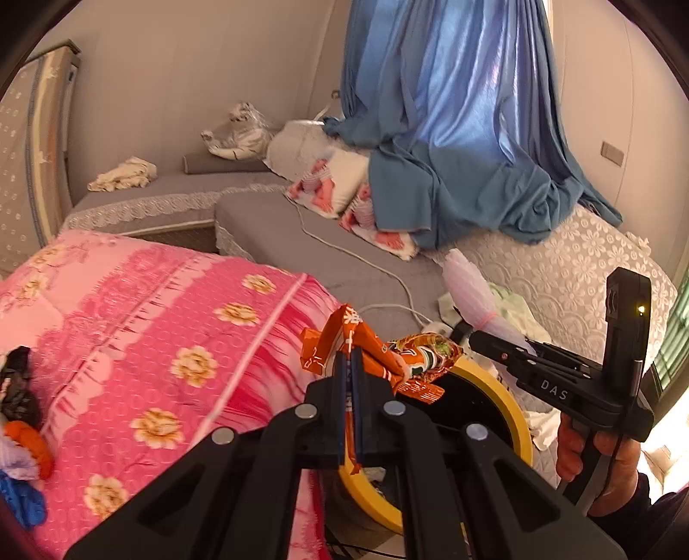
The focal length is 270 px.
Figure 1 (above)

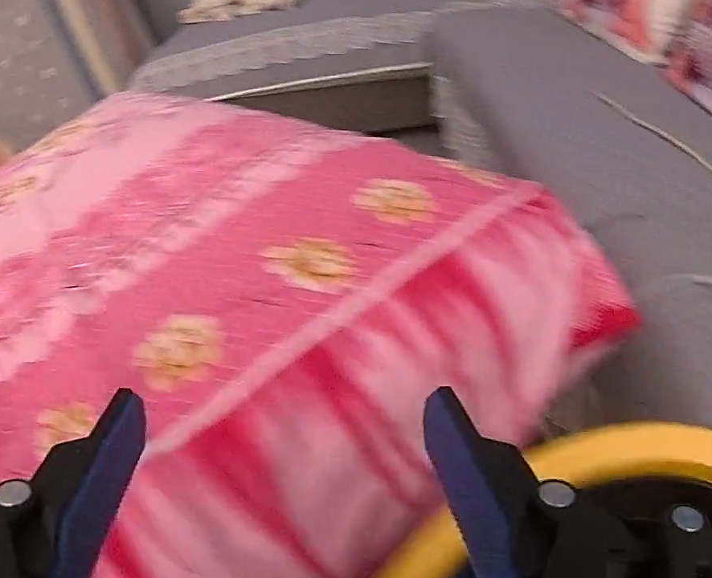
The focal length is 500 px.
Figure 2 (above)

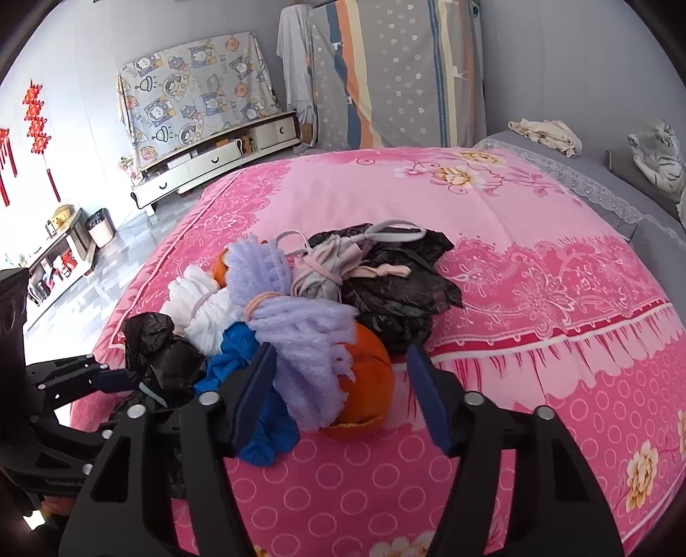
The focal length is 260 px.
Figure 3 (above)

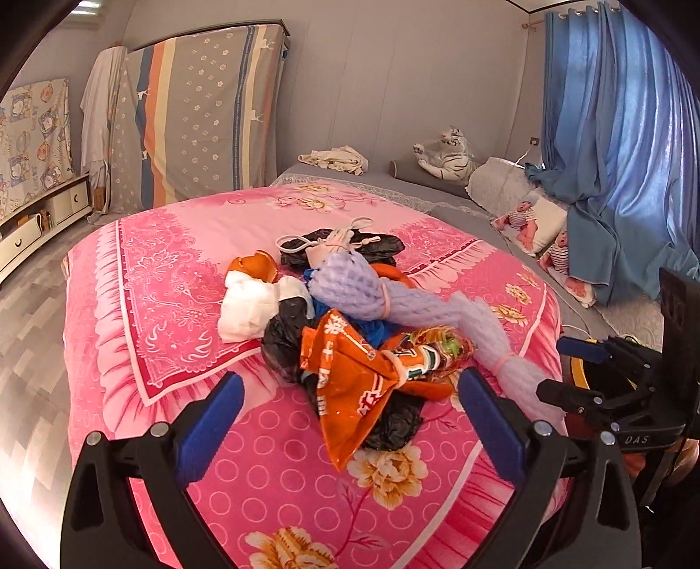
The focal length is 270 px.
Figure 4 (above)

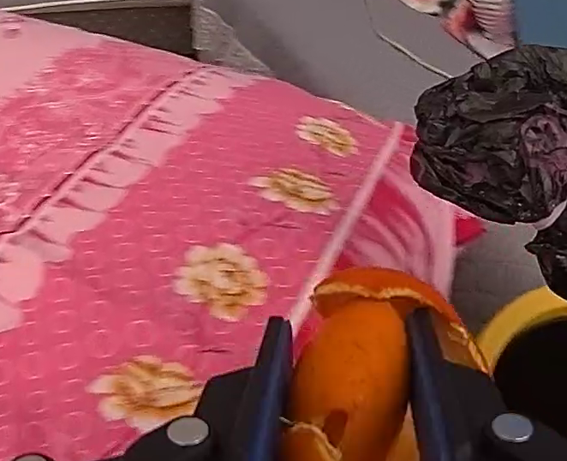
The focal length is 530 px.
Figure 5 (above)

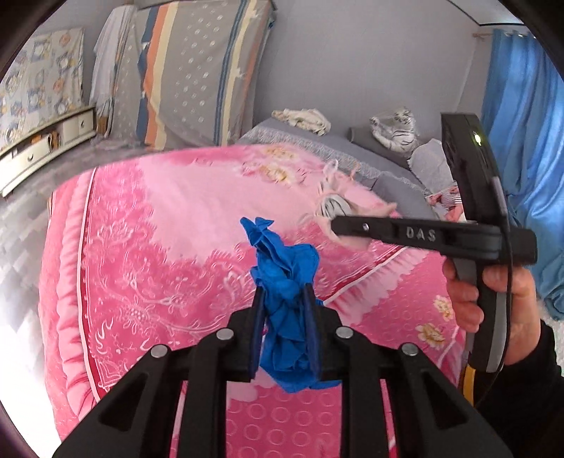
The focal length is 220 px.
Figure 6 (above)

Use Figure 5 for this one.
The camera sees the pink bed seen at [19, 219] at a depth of 12.5 inches.
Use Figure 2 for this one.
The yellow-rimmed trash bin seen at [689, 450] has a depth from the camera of 8.0 inches.
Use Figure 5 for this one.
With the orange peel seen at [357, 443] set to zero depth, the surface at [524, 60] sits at 5.3 inches.
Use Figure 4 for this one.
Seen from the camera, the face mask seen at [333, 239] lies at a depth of 11.3 inches.
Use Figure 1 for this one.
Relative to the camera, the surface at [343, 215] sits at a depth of 44.7 inches.
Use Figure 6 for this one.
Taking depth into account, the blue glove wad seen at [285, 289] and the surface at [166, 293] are 6.3 inches apart.
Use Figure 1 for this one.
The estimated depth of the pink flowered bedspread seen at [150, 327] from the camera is 9.8 inches.
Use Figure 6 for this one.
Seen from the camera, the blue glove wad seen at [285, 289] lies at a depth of 4.6 inches.
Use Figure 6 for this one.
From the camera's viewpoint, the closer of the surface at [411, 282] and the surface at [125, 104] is the surface at [411, 282].
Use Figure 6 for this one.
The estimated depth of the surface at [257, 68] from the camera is 59.6 inches.
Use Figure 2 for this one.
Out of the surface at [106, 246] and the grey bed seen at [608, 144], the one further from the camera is the grey bed seen at [608, 144].
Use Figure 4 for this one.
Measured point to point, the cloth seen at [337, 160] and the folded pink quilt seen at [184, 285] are 71.3 inches apart.
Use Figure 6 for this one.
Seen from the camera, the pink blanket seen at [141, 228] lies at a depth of 10.3 inches.
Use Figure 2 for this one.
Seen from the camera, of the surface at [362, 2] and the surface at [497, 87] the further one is the surface at [362, 2].
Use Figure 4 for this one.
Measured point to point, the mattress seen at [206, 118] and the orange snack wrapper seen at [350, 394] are 86.2 inches apart.
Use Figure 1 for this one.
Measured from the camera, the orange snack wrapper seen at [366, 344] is 5.0 inches away.
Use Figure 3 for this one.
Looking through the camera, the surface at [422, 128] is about 65.4 inches away.
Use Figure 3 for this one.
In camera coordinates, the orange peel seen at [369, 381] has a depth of 4.6 inches.
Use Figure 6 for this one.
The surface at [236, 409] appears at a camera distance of 5.5 inches.
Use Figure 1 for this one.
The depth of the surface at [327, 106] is 70.9 inches.
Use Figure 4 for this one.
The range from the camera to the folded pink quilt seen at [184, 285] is 10.1 inches.
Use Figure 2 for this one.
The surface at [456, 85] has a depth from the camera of 38.8 inches.
